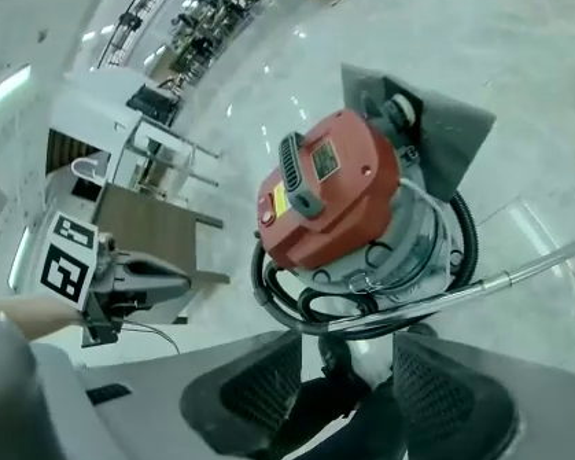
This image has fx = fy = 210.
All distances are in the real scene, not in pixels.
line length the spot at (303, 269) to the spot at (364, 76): 34.6 centimeters.
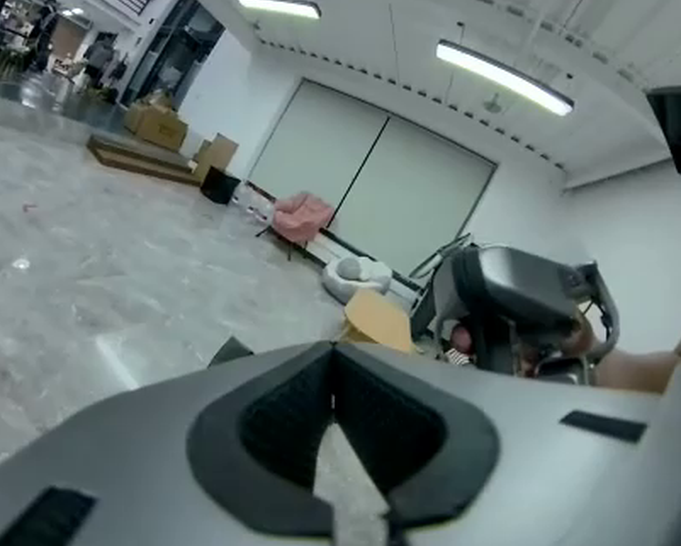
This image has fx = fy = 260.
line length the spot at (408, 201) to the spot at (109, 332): 350.5 centimeters.
